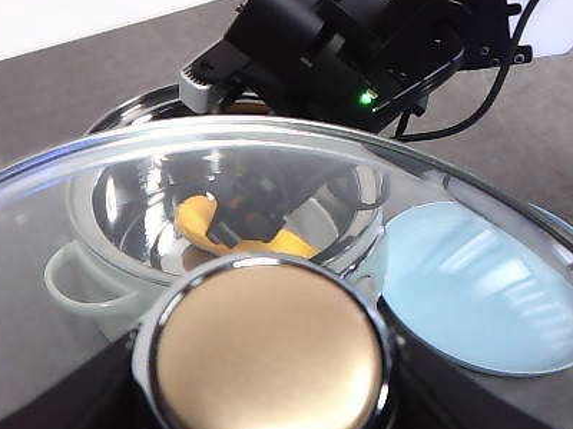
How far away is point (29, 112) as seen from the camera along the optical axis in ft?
2.50

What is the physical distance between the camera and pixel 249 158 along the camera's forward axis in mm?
196

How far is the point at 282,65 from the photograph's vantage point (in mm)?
386

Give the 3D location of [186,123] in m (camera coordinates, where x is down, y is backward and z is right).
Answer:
(-0.027, -0.188, -0.029)

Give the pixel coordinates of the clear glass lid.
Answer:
(9, 296)

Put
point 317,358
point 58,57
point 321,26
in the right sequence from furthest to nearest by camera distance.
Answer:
point 58,57
point 321,26
point 317,358

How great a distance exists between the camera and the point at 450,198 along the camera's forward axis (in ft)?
0.62

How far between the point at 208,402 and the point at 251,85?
0.33 metres

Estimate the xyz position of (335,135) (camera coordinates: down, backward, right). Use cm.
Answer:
(-2.4, -19.4, 1.5)

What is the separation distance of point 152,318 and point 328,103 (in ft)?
1.00

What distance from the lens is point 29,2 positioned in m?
0.81

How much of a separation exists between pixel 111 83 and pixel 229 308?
746 mm

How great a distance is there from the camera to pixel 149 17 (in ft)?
3.01

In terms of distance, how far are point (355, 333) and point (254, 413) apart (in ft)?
0.07

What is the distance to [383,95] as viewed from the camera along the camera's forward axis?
1.272 feet

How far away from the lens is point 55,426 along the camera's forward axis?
87 millimetres

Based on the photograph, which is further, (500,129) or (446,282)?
(500,129)

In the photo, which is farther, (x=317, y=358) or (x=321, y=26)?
(x=321, y=26)
